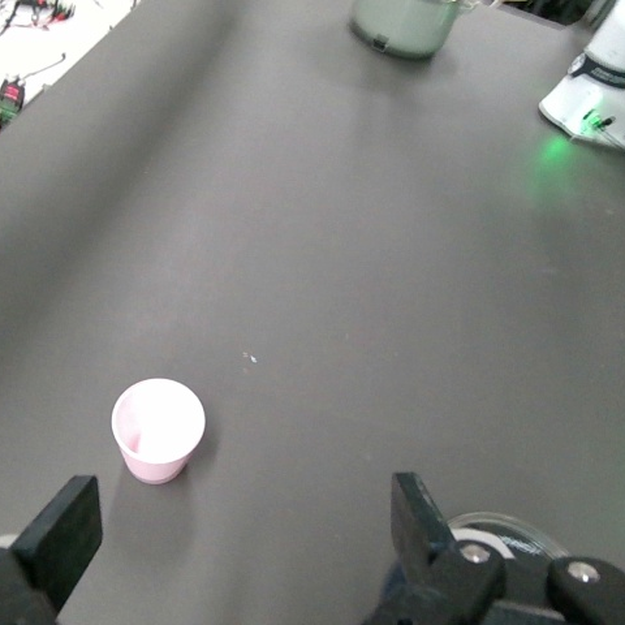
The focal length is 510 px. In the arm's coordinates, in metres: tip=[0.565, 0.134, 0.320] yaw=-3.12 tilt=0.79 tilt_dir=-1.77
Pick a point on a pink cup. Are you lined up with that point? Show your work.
Pink cup: pixel (156, 427)
Where the gripper would land, going straight down: below the picture
Gap right in the picture ≈ -0.047 m
Gap up in the picture ≈ 0.165 m
Picture right, in the arm's axes = (cos(yaw), sin(yaw)) = (cos(-3.12), sin(-3.12)) = (-1.000, -0.022)
Picture up, in the arm's axes = (-sin(yaw), cos(yaw)) = (0.022, -1.000)
Move = gap right · picture right + gap up · picture up = -0.047 · (-1.000, -0.022) + 0.165 · (0.022, -1.000) = (0.051, -0.164) m
Target = tip + move = (0.565, 0.134) + (0.051, -0.164) = (0.616, -0.030) m
Distance to move = √(0.051² + (-0.164)²) = 0.172 m
Lined up (within 0.02 m)? 0.172 ≥ 0.02, so no
